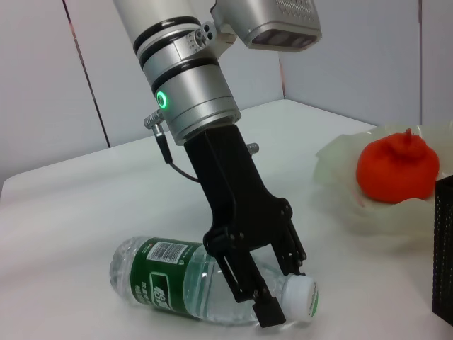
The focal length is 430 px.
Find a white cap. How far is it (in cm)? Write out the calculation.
Pixel: (303, 297)
Edge pixels: (296, 319), (304, 275)
Span in the image = sqrt((304 - 296)^2 + (319 - 275)^2) = 45 px
Actual span: about 3.2 cm
Depth = focal length * actual span / span in the image = 430 * 3.2 / 45 = 30.6 cm
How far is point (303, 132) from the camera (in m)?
0.761
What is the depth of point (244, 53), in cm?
91.9
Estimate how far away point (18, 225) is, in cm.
61.0
